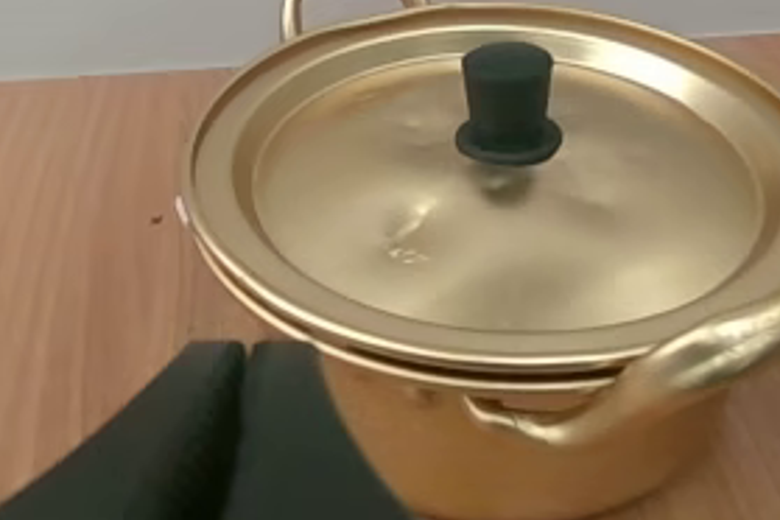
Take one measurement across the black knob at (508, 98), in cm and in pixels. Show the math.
Real size ~ 3.2 cm
Edge pixels: (508, 43), (508, 166)
Apparent size = 166 - 43 = 123 px
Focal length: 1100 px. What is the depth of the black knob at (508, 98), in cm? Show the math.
Distance = focal length * real size / apparent size = 1100 * 3.2 / 123 = 28.6 cm
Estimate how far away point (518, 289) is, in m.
0.24
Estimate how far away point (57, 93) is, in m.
0.48
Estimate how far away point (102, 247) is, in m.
0.38
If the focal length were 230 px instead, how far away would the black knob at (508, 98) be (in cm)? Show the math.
Distance = focal length * real size / apparent size = 230 * 3.2 / 123 = 6.0 cm
